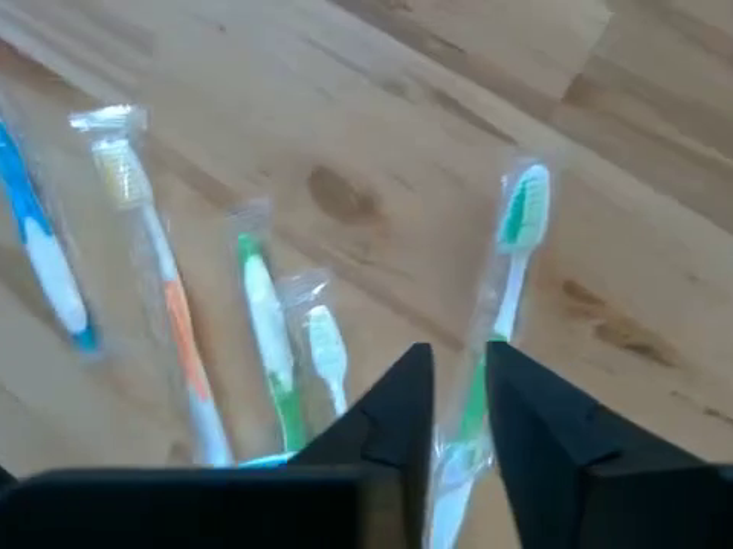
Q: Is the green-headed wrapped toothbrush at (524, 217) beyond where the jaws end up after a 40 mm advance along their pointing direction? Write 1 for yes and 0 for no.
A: 1
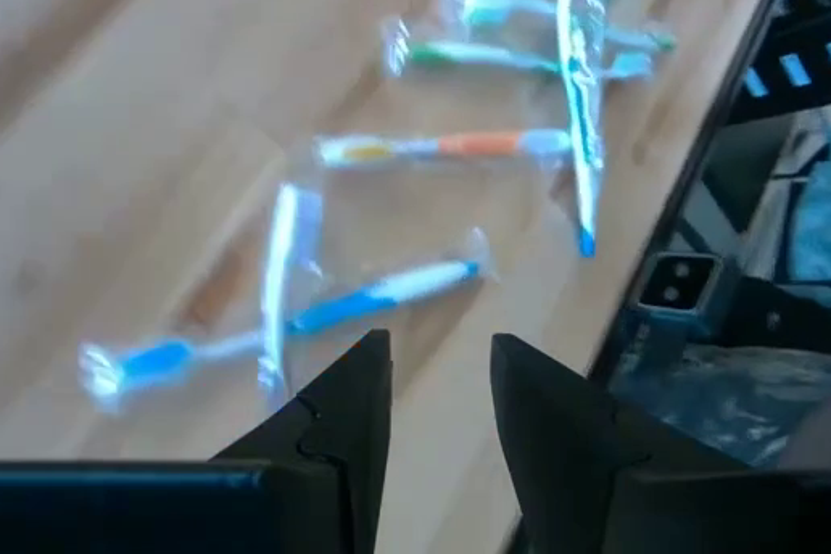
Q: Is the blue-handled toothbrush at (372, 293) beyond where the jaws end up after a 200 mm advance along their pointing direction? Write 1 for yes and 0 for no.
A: 0
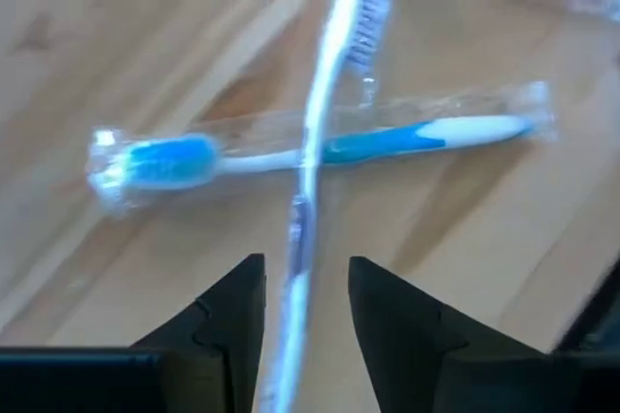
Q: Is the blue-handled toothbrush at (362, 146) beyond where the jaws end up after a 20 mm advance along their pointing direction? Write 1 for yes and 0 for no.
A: 1
